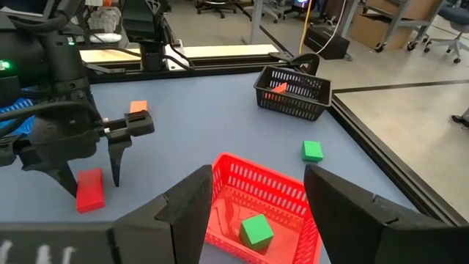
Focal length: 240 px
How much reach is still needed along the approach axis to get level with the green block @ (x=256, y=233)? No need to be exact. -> 12 cm
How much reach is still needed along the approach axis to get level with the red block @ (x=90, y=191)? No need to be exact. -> 17 cm
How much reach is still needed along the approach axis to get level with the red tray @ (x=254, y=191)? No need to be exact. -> 19 cm
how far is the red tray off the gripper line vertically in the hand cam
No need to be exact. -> Down by 14 cm
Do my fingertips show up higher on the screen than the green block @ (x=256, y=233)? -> Yes
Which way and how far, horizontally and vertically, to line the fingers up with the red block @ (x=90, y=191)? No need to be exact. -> Left by 20 cm, then down by 13 cm
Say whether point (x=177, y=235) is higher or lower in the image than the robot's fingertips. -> Lower
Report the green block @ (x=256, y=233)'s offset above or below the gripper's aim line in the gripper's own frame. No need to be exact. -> Down by 15 cm
